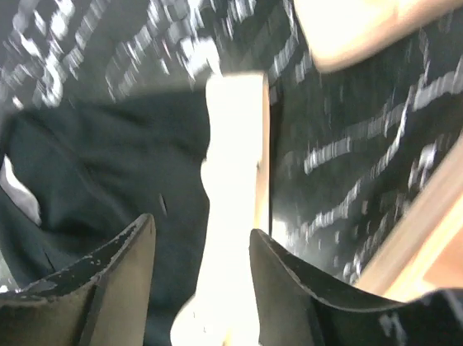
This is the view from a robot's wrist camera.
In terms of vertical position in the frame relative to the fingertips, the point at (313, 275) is further down.
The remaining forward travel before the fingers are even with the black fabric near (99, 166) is 3.8 inches.
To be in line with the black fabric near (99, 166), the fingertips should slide 3.1 inches to the left.
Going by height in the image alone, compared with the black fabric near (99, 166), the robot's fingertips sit lower.
